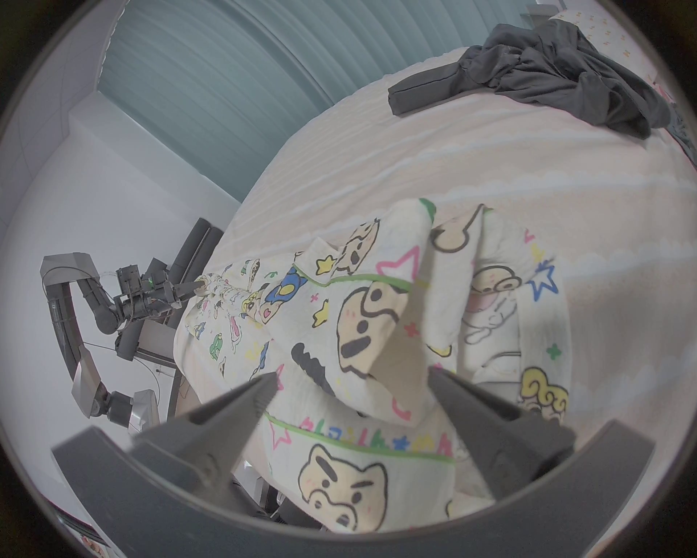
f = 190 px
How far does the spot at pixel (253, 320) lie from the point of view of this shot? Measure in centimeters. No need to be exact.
18 centimeters
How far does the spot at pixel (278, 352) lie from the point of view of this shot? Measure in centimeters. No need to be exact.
13 centimeters
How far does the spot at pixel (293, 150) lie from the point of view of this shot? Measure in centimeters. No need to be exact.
69 centimeters
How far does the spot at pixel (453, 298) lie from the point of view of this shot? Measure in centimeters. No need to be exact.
8 centimeters
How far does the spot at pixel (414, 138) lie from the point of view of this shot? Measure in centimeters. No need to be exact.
22 centimeters
